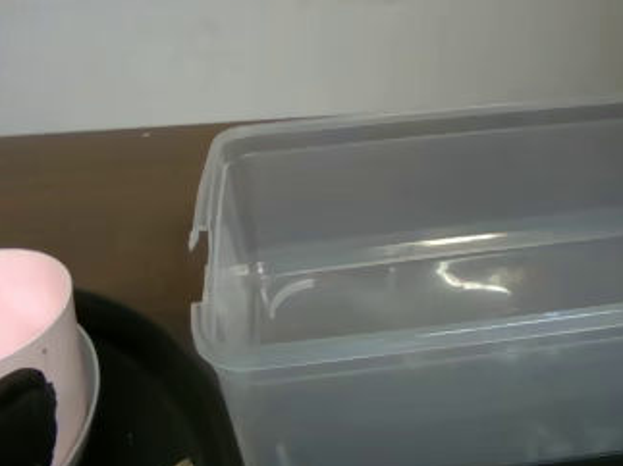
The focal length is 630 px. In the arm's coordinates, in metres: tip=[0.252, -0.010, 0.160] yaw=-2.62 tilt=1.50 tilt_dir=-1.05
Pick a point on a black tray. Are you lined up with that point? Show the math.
Black tray: at (157, 389)
Where the gripper would land if lowered straight down: below the image
Offset right in the image ≈ -0.105 m
Offset up in the image ≈ 0.157 m
Image right, in the arm's axes = (cos(yaw), sin(yaw)) = (cos(-2.62), sin(-2.62)) = (-0.867, -0.498)
Image up, in the arm's axes = (-sin(yaw), cos(yaw)) = (0.498, -0.867)
Move = offset right · image right + offset up · image up = -0.105 · (-0.867, -0.498) + 0.157 · (0.498, -0.867) = (0.169, -0.084) m
Target = tip + move = (0.252, -0.010) + (0.169, -0.084) = (0.421, -0.094) m
Distance to move = √(0.169² + (-0.084)²) = 0.189 m
Lined up (within 0.02 m)? 0.189 ≥ 0.02, so no
